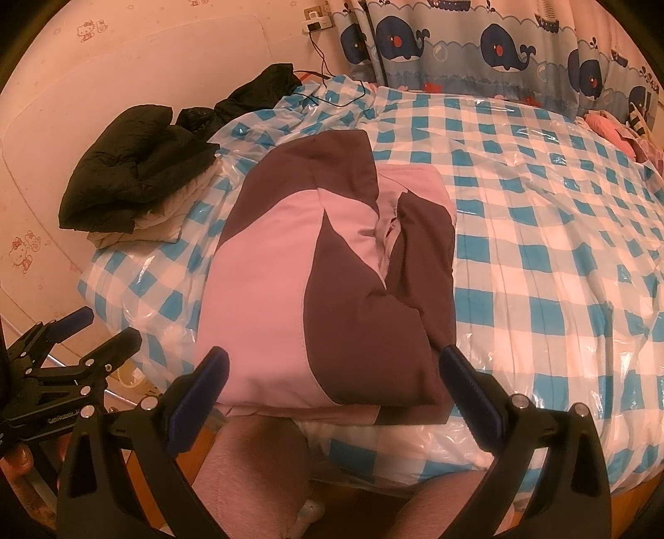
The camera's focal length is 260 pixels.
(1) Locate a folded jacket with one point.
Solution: (324, 281)
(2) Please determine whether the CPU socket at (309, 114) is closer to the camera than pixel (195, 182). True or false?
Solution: I can't see the CPU socket here.
